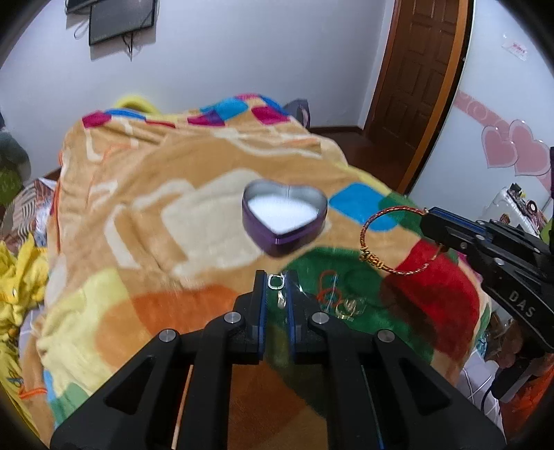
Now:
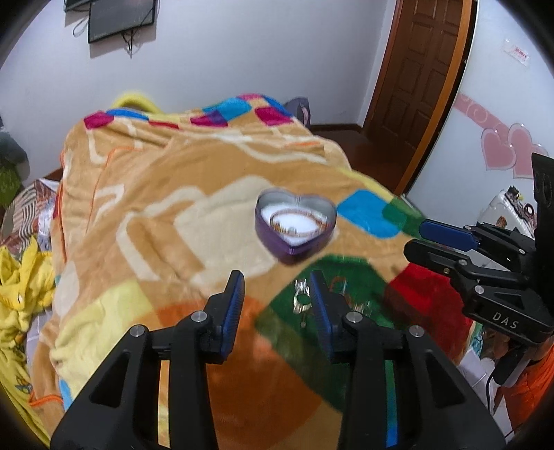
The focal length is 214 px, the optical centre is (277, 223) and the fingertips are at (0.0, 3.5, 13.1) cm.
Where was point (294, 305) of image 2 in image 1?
[278, 299]
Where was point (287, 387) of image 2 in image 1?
[265, 388]
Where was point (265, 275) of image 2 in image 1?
[248, 267]
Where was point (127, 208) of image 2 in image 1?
[117, 201]
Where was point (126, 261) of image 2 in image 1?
[110, 251]
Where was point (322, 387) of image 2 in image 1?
[306, 390]
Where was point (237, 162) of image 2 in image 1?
[227, 155]
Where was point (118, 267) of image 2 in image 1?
[103, 257]
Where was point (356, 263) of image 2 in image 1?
[349, 256]
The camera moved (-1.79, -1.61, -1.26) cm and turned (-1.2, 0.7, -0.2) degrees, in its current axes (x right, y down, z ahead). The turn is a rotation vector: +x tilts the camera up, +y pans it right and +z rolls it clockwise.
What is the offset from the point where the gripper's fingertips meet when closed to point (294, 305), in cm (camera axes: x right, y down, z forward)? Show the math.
Same point in image 1: (278, 299)
Lens distortion: small
With the camera's turn undone = (278, 299) rotated by (1.2, -0.7, 0.2) degrees = (275, 294)
Parallax in x = 275 − 294 = -19 px
Pixels from centre = 275 − 277 = -2 px
Depth = (focal length × move right − pixels from centre × move ahead) ÷ parallax = (214 × (-1.79) − (-2) × (-1.26)) ÷ (-19) = (-383.06 − 2.52) ÷ (-19) = -385.58 ÷ (-19) = 20.3 cm
Right of the camera ≈ 1.7 cm
Down from the camera ≈ 8.2 cm
Offset = (right, down, depth) − fingertips = (1.7, 8.2, 20.3) − (0.0, 3.5, 13.1) = (1.7, 4.7, 7.2) cm
Would the fingertips close on that exact spot? no
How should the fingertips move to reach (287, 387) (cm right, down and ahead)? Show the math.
Same point in image 1: (265, 388)
Lens distortion: too large to triangulate
Estimated depth ≈ 12.9 cm
Right of the camera ≈ 0.8 cm
Down from the camera ≈ 12.7 cm
Offset = (right, down, depth) − fingertips = (0.8, 12.7, 12.9) − (0.0, 3.5, 13.1) = (0.8, 9.2, -0.2) cm
Would the fingertips close on that exact spot? no
